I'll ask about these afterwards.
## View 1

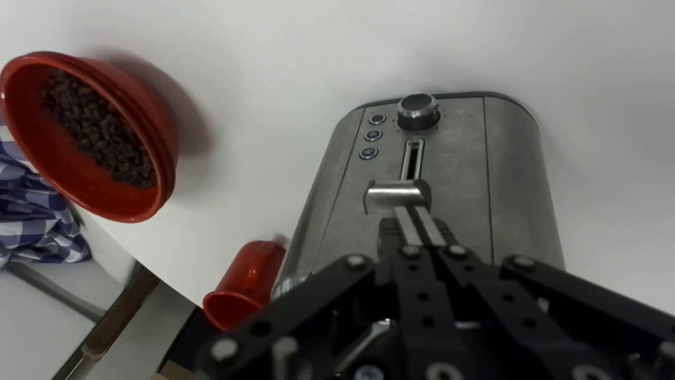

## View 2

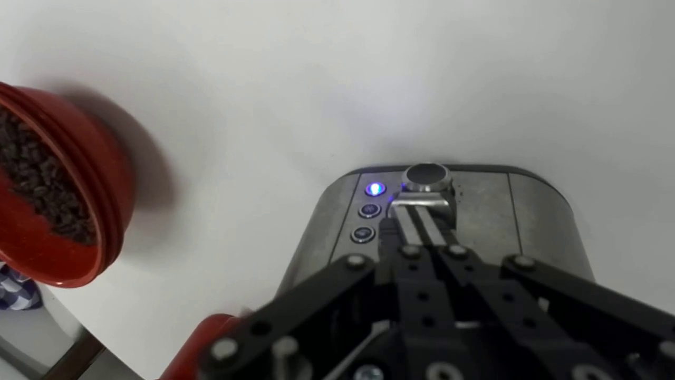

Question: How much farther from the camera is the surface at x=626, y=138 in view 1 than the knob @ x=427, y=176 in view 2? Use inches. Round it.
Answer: 3 inches.

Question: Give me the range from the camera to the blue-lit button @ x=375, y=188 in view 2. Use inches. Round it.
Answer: About 9 inches.

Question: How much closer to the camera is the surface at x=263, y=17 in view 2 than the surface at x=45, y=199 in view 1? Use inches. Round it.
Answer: 22 inches.

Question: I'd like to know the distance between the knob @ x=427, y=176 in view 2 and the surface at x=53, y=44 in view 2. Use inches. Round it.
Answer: About 11 inches.

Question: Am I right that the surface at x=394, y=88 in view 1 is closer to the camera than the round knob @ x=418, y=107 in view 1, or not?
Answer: No.

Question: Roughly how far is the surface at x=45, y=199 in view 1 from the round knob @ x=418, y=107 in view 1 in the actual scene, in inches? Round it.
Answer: About 33 inches.

